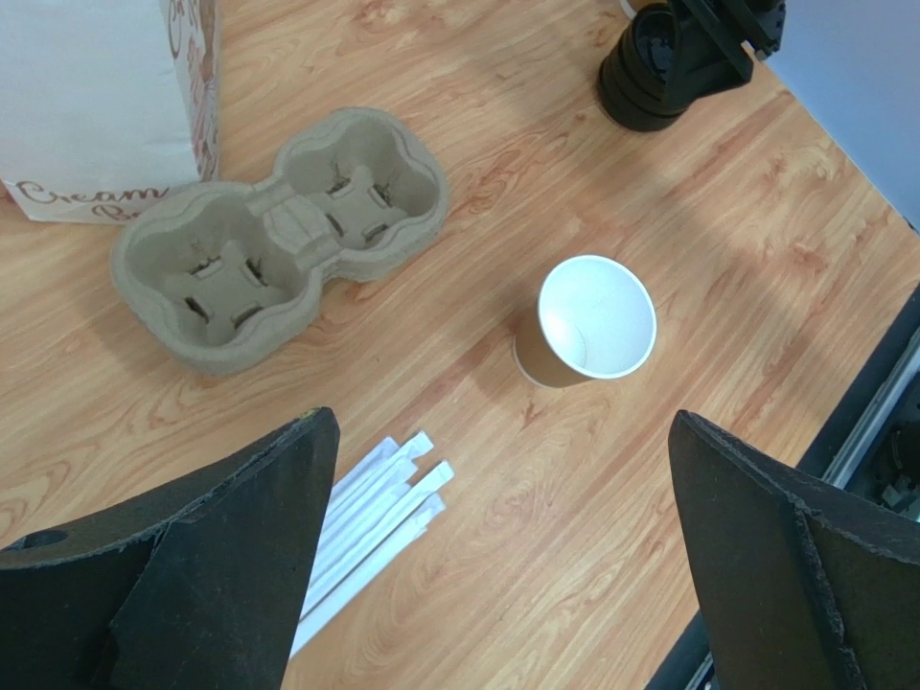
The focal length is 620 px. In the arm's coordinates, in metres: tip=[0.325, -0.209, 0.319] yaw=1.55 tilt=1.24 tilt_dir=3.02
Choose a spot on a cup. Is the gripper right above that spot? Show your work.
Cup: pixel (585, 336)
Spot straight below the gripper: (371, 522)
Offset right in the picture ~ 0.158 m
Offset up in the picture ~ 0.153 m
Picture right, in the arm's axes = (cos(yaw), sin(yaw)) = (cos(1.55), sin(1.55)) = (0.021, 1.000)
Picture up, in the arm's axes = (-sin(yaw), cos(yaw)) = (-1.000, 0.021)
Move = offset right * picture right + offset up * picture up = 0.158 * (0.021, 1.000) + 0.153 * (-1.000, 0.021) = (-0.150, 0.161) m
Goal = tip + move = (0.325, -0.209) + (-0.150, 0.161) = (0.175, -0.048) m
Distance to move = sqrt((-0.150)**2 + 0.161**2) = 0.220 m
Lined up (within 0.02 m)? 0.220 >= 0.02, so no
